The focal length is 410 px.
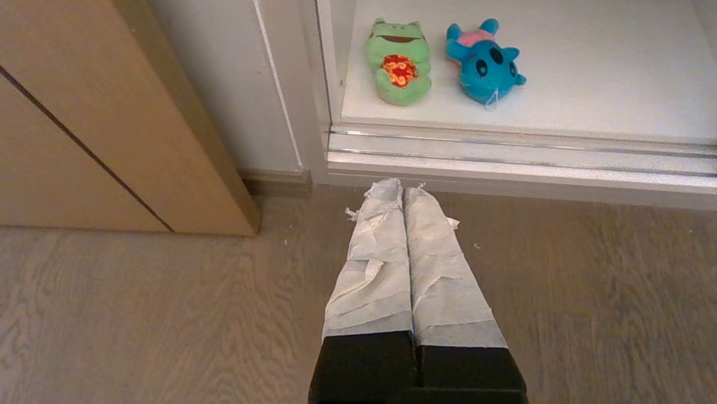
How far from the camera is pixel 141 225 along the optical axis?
28.38 inches

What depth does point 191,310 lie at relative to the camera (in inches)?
27.86

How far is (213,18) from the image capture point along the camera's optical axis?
0.47 metres

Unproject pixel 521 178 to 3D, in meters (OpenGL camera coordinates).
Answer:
(0.300, 0.044, -0.755)

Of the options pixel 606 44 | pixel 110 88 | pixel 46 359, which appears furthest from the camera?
pixel 606 44

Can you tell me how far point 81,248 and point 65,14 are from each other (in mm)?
566

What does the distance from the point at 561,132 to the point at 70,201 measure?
863 mm

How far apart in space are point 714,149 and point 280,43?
2.655 ft

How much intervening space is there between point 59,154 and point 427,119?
589 millimetres

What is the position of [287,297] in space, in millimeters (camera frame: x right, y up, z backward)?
(-123, -167, -714)

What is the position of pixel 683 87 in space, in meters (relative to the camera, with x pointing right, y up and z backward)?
(0.653, 0.229, -0.821)

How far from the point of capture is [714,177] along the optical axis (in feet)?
2.42

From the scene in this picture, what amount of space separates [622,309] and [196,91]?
76.8cm

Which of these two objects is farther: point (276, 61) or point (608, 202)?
point (608, 202)

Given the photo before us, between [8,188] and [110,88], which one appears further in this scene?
[8,188]

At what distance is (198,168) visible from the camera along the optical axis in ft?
1.76

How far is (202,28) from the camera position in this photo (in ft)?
1.57

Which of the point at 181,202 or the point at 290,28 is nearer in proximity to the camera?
the point at 290,28

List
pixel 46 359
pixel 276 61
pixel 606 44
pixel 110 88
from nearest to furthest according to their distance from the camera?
pixel 110 88, pixel 276 61, pixel 46 359, pixel 606 44

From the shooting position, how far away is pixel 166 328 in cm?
69.6

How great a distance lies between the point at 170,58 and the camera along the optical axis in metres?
0.41

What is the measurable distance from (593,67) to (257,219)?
0.74 m

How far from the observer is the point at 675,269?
728 millimetres
